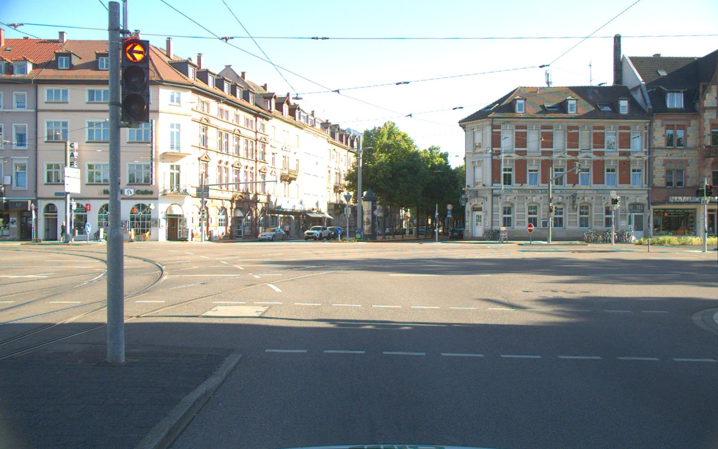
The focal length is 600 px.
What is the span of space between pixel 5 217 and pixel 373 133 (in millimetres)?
42668

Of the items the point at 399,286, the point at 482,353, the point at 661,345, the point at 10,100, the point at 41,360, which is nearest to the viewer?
the point at 41,360

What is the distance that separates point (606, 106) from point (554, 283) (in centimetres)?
4999

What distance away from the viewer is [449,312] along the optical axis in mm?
10075

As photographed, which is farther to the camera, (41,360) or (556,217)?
(556,217)

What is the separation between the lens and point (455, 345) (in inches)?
296

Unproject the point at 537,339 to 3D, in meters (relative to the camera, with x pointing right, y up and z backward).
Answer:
(2.28, -1.49, -7.98)

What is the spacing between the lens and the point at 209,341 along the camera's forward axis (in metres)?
7.30

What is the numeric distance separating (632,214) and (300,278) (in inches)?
2019

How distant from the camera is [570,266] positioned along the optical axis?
2033 centimetres

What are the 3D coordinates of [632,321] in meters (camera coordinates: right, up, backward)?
(4.29, -1.53, -9.69)

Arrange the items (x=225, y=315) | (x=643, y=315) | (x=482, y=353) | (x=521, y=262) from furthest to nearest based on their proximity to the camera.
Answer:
(x=521, y=262), (x=643, y=315), (x=225, y=315), (x=482, y=353)

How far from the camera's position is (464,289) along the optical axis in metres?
13.7

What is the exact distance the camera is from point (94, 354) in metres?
6.51

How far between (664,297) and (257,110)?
64743 mm

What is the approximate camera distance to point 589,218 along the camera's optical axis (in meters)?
58.4

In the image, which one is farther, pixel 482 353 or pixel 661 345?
pixel 661 345

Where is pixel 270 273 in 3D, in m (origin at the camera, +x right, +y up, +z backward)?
(-2.63, -1.39, -16.72)

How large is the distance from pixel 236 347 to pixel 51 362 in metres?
1.93

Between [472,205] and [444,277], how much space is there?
1737 inches

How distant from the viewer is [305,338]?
306 inches

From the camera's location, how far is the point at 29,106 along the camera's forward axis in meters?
57.1

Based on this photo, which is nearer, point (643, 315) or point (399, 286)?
point (643, 315)
